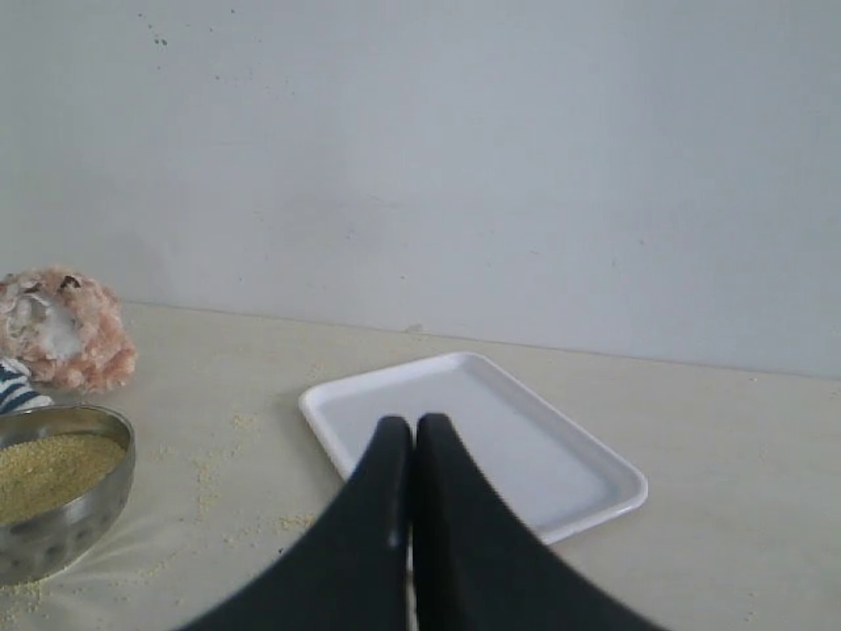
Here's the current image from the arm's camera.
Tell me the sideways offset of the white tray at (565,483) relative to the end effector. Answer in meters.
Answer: right: 0.113 m
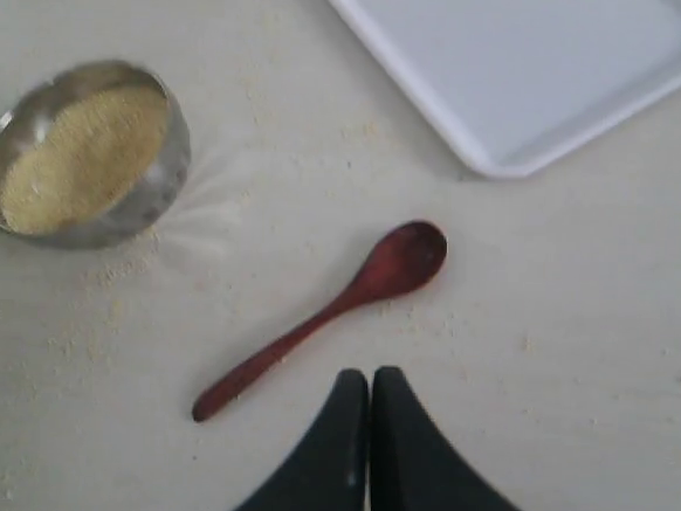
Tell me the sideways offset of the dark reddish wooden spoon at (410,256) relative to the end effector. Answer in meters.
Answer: right: 0.025 m
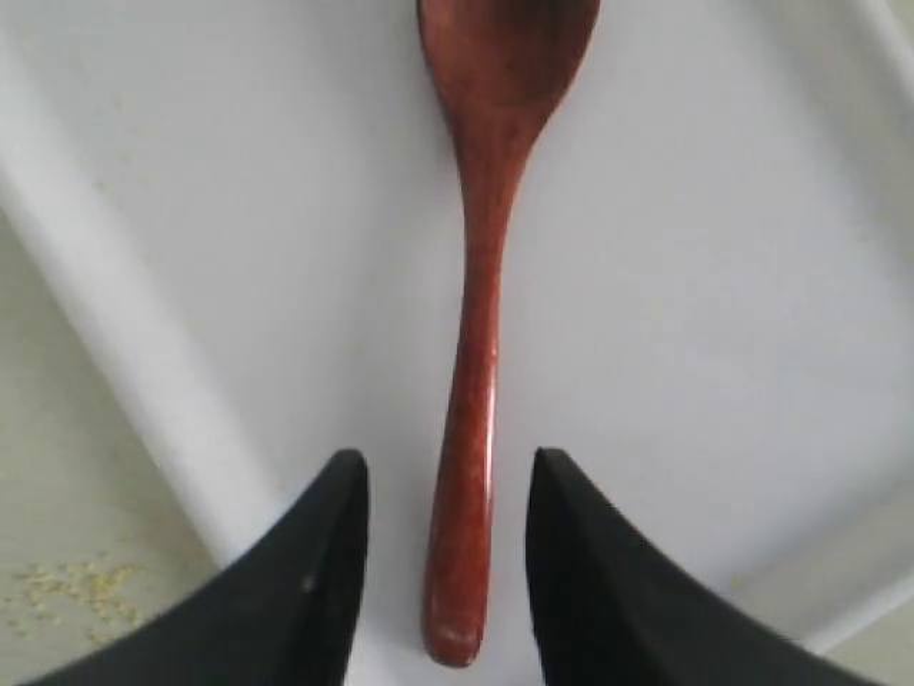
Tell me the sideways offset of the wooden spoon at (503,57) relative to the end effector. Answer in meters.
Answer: right: 0.012 m
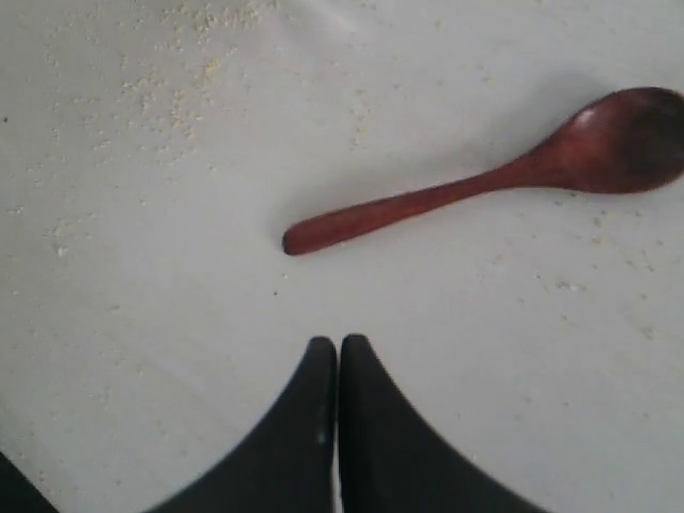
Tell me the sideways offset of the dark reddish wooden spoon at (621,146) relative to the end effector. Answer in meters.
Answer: right: 0.114 m
